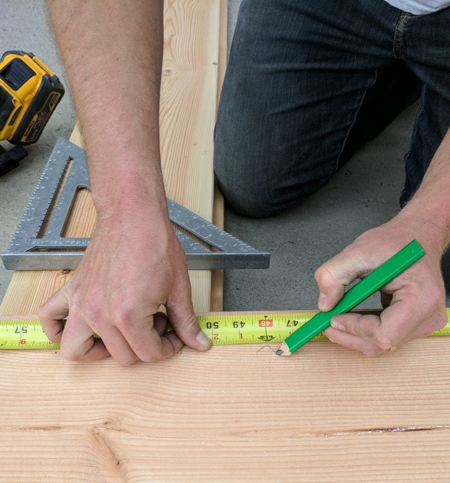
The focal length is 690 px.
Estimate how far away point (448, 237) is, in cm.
69.3
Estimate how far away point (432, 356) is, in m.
0.671
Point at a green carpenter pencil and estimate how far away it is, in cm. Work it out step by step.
Pixel: (354, 296)
Edges: (277, 354), (421, 246)
Size in the image = √((421 − 277)² + (354 − 246)²) = 180 px
True size ≈ 16.6 cm
Distance = focal length × true size ÷ size in the image = 690 × 16.6 ÷ 180 = 63.6 cm
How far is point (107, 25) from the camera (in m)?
0.700
